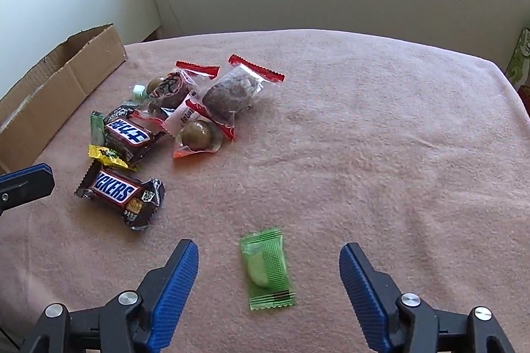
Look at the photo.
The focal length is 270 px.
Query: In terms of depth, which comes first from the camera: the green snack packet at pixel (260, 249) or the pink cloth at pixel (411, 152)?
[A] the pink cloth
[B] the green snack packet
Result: B
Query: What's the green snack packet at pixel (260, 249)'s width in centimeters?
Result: 2.2 cm
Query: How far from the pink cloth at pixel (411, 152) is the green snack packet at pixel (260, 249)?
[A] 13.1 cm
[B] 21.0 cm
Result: A
